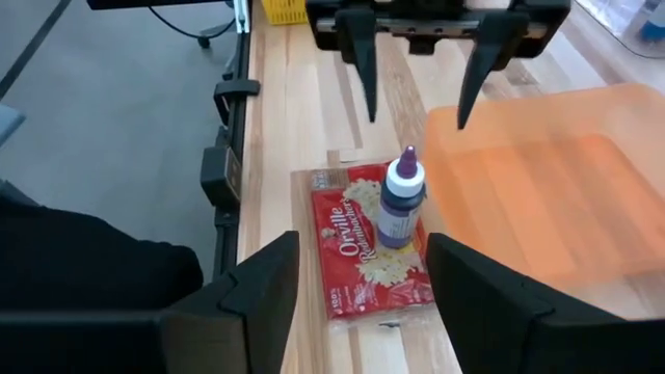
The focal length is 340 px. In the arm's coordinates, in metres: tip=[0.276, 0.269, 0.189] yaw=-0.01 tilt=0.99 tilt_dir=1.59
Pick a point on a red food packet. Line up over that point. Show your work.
Red food packet: at (375, 274)
Spot straight below the gripper: (355, 357)
Offset right in the picture ~ 0.020 m
Offset up in the picture ~ 0.065 m
Picture right, in the arm's axes = (cos(yaw), sin(yaw)) = (cos(-0.01), sin(-0.01)) = (1.000, -0.010)
Picture up, in the arm's axes = (-sin(yaw), cos(yaw)) = (0.010, 1.000)
Move = offset right * picture right + offset up * picture up = 0.020 * (1.000, -0.010) + 0.065 * (0.010, 1.000) = (0.021, 0.065) m
Goal = tip + move = (0.276, 0.269) + (0.021, 0.065) = (0.297, 0.334) m
Length of the move = sqrt(0.021**2 + 0.065**2) = 0.068 m
Already lined up (within 0.02 m)? 0.068 >= 0.02, so no
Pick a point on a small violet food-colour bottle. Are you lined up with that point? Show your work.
Small violet food-colour bottle: at (402, 187)
Spot straight below the gripper: (355, 357)
Offset right in the picture ~ 0.036 m
Offset up in the picture ~ 0.092 m
Picture right, in the arm's axes = (cos(yaw), sin(yaw)) = (cos(-0.01), sin(-0.01)) = (1.000, -0.010)
Picture up, in the arm's axes = (-sin(yaw), cos(yaw)) = (0.010, 1.000)
Move = offset right * picture right + offset up * picture up = 0.036 * (1.000, -0.010) + 0.092 * (0.010, 1.000) = (0.037, 0.092) m
Goal = tip + move = (0.276, 0.269) + (0.037, 0.092) = (0.313, 0.361) m
Length of the move = sqrt(0.037**2 + 0.092**2) = 0.099 m
Lined up (within 0.02 m)? 0.099 >= 0.02, so no
